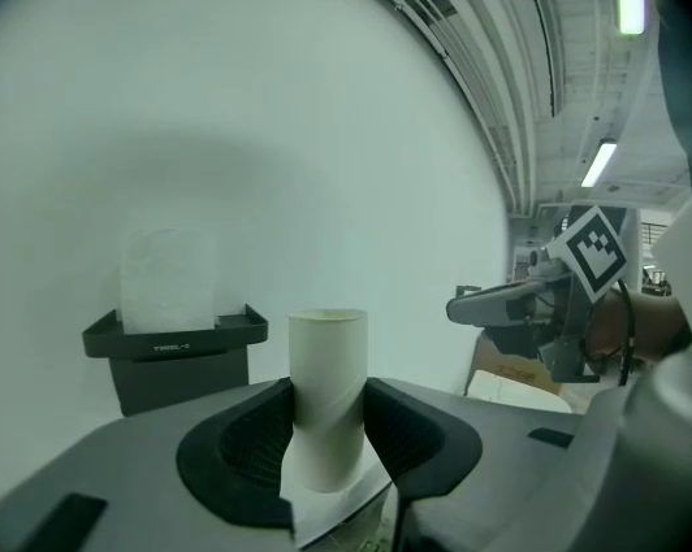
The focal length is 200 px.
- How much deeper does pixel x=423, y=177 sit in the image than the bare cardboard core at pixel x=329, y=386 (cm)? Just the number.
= 55.8
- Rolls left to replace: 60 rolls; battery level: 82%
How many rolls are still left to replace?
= There are 60 rolls left to replace.
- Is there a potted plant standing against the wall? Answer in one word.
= No
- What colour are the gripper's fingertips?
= Black
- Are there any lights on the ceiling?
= Yes, on the right side.
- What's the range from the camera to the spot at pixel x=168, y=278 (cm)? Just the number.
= 16.4
